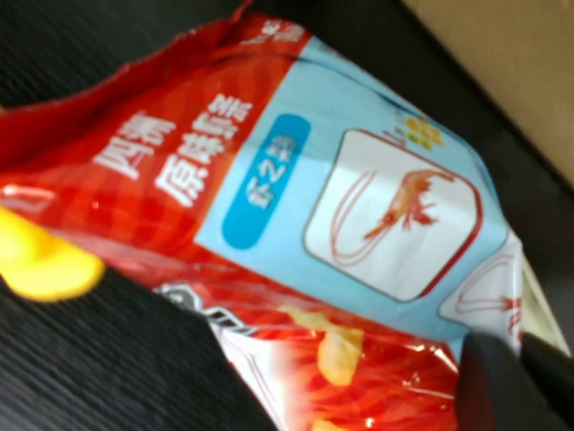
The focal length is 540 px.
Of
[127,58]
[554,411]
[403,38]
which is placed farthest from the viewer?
[403,38]

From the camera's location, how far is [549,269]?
35.2cm

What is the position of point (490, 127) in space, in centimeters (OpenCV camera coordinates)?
(12.6, -6.1, 33.8)

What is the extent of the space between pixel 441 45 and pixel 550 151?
3.61 inches

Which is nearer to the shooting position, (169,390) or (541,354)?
(541,354)

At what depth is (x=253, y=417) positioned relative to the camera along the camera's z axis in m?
0.29

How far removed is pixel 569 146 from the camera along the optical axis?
0.31 meters

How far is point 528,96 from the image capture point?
0.30 metres

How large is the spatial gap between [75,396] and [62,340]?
1.11 inches

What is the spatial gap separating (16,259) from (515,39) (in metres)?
0.26

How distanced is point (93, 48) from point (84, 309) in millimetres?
128

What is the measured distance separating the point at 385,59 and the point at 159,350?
0.674ft

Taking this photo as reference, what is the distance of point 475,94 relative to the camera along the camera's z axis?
13.15 inches

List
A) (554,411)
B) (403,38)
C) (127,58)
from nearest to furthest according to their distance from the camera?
(554,411), (127,58), (403,38)

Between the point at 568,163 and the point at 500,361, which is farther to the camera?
the point at 568,163

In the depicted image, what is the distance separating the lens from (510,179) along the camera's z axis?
34.4 centimetres

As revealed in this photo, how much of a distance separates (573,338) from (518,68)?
0.18m

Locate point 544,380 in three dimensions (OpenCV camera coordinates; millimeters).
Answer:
(46, 27, 98)

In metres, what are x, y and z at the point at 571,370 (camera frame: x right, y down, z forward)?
(0.051, 0.025, 0.097)

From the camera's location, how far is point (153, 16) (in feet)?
0.91

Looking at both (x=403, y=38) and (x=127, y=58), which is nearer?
(x=127, y=58)

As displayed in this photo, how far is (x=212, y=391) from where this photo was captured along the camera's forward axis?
0.940ft

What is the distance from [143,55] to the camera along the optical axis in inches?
10.89
